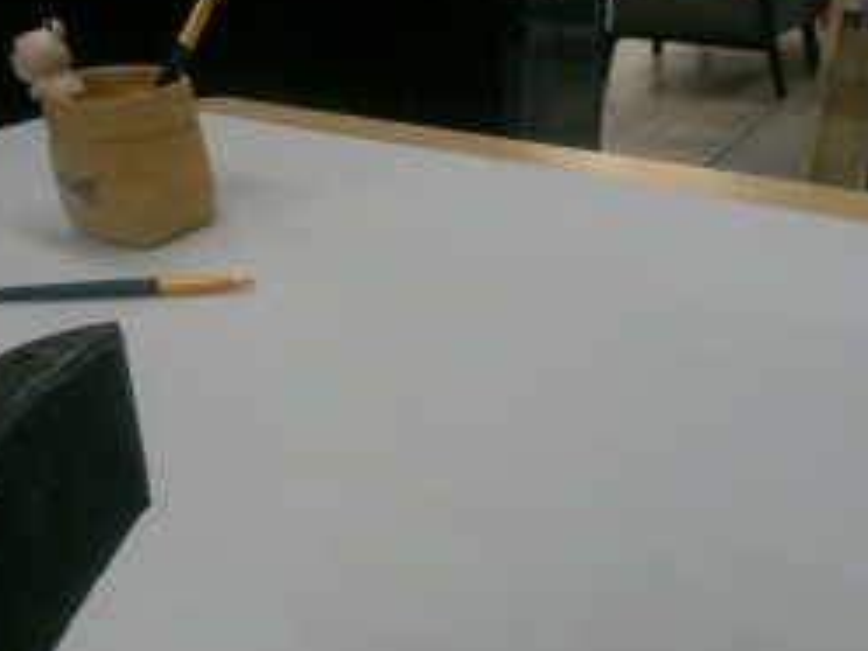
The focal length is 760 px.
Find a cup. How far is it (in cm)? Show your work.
Location: (127, 148)
Edge pixels: (52, 173), (202, 138)
Size in pixels = sqrt((202 - 52)**2 + (173 - 138)**2) = 154 px
Actual size ~ 7.9 cm
Depth = focal length * actual size / size in pixels = 760 * 7.9 / 154 = 39.0 cm
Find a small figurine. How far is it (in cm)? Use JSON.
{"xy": [40, 50], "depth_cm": 36.3}
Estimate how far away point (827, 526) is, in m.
0.211
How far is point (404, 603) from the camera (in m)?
0.198
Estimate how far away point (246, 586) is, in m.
0.206
